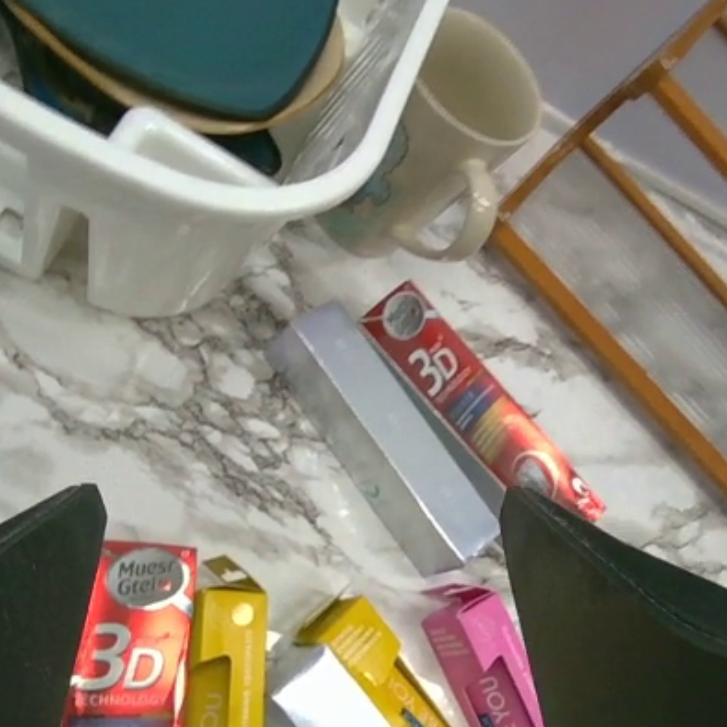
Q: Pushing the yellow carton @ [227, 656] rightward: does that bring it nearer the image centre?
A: Yes.
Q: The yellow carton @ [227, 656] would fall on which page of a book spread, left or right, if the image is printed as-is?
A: Left.
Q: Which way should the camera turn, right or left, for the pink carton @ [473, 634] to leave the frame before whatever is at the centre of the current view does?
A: Left.
